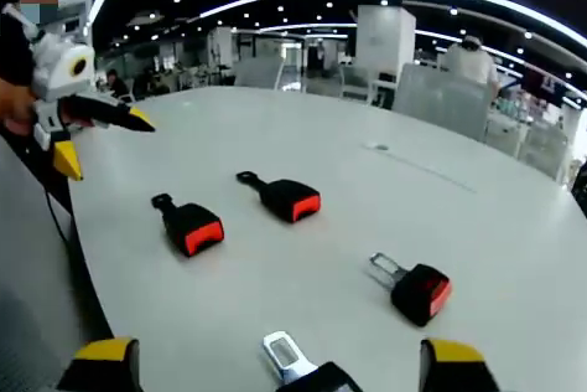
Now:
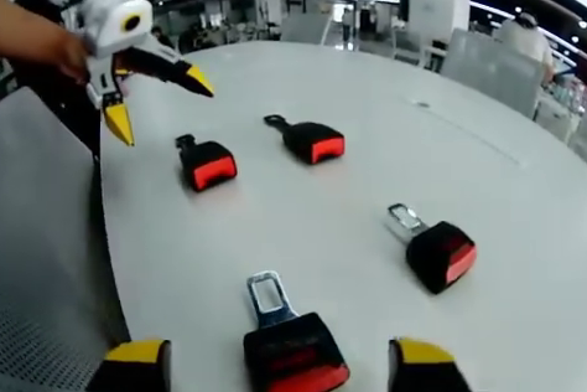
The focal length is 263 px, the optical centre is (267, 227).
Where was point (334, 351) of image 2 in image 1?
[356, 389]
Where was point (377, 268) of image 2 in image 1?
[368, 313]
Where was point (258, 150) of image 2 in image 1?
[236, 209]
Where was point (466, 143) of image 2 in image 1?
[425, 181]
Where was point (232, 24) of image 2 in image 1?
[184, 67]
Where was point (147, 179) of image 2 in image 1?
[132, 242]
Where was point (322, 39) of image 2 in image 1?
[276, 83]
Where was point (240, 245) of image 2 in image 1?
[243, 308]
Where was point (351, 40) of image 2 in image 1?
[298, 79]
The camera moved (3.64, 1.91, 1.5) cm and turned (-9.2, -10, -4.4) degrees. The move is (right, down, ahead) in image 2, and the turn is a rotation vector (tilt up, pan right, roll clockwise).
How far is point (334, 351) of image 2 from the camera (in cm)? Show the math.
Same point in image 1: (356, 389)
Lens distortion: too large to triangulate
Depth by eye ≈ 11.9 cm
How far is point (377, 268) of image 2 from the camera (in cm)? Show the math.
Same point in image 1: (368, 313)
Lens distortion: too large to triangulate
Depth by eye ≈ 18.8 cm
